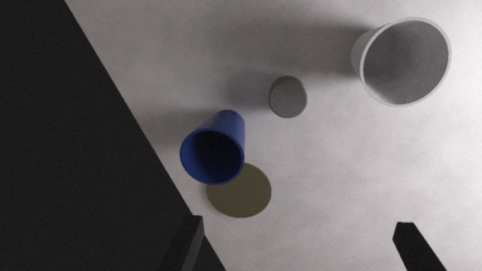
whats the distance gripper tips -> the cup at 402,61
Distance is 0.273 meters.
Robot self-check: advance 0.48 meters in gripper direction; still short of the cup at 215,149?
no
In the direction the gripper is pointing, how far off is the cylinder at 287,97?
About 0.214 meters, forward only.
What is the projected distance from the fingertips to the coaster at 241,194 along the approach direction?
Approx. 0.233 meters.
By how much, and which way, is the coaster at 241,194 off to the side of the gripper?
0.065 meters left to line up with the coaster at 241,194.
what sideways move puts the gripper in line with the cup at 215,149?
Roughly 0.093 meters left.
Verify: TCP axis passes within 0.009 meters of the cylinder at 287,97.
no
